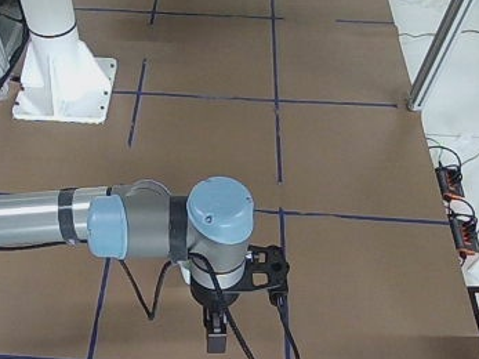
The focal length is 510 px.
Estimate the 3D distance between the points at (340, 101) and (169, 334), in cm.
85.0
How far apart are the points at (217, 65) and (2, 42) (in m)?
0.623
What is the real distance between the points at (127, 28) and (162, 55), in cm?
18.0
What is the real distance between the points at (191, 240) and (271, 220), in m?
0.670
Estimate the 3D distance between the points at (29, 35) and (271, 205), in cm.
76.4
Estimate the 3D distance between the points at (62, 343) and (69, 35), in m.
0.768
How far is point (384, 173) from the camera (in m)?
1.306
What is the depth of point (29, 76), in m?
1.454
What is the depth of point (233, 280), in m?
0.667
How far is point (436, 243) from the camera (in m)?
1.185
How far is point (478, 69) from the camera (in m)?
1.705
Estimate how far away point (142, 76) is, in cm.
151.4
